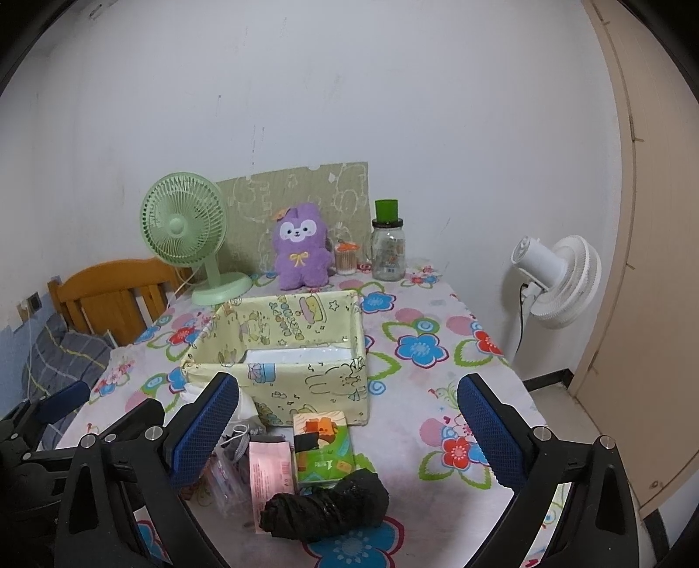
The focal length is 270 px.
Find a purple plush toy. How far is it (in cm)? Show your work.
Location: (302, 263)
Edge pixels: (274, 248), (325, 243)
Size in pixels = √((325 - 274)² + (248 - 243)²) = 51 px
Actual size ≈ 12.3 cm
Distance from the camera = focal length · actual size / size in pixels = 270 · 12.3 / 51 = 65.1 cm
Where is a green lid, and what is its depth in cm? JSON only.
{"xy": [387, 208], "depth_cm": 55.8}
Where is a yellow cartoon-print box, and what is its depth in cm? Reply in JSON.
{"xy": [292, 350], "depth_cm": 39.3}
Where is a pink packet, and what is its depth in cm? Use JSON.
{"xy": [270, 460], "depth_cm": 20.8}
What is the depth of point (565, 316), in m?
0.533
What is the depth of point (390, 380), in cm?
33.9
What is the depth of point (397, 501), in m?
0.191
